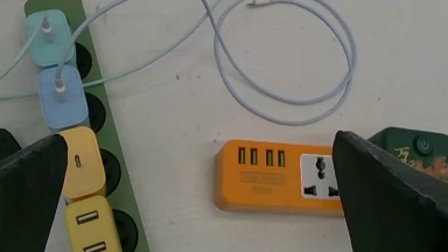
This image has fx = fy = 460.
The forward offset of the plug at pixel (90, 217) from the gripper's fingertips along the tool axis is 2.7 cm.
The axial distance from the jaws to the orange power strip is 8.1 cm.
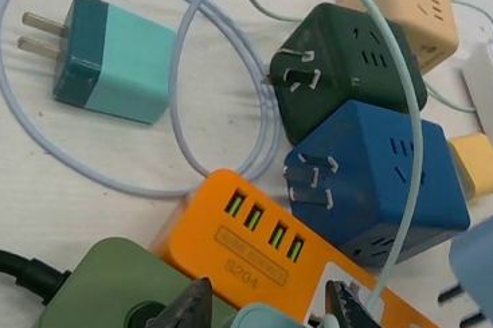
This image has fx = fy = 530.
The forward offset of the teal charger at pixel (112, 55) from the gripper's fingertips along the tool axis is 10.1 cm.
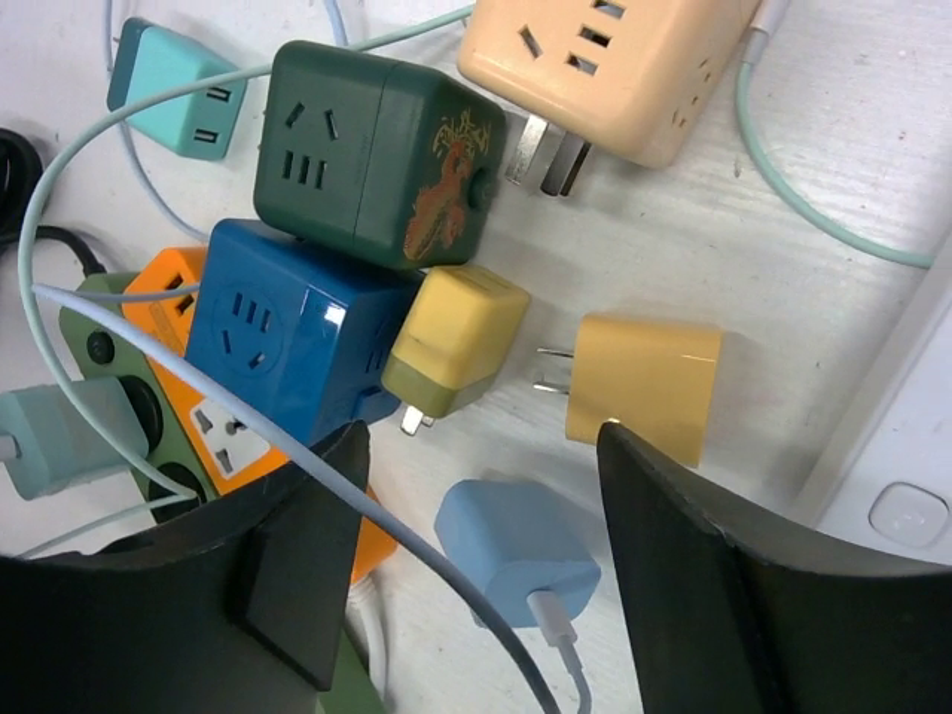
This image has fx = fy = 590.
The forward offset of the blue plug at pixel (295, 326) from the gripper's fingertips along the tool axis is 4.4 cm.
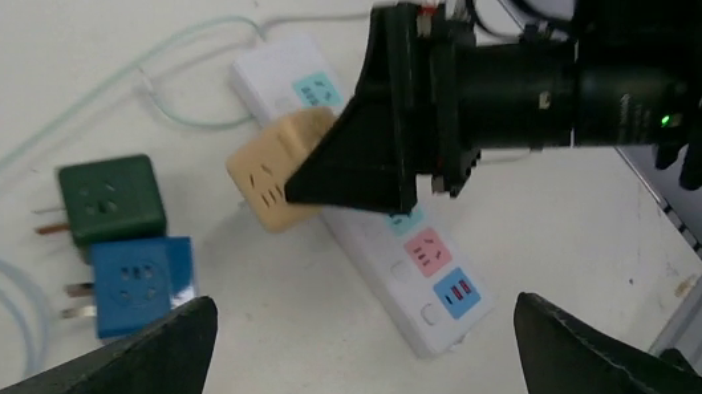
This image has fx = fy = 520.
The forward offset of the dark green cube from the gripper's fingertips along the tool axis is 14.8 cm.
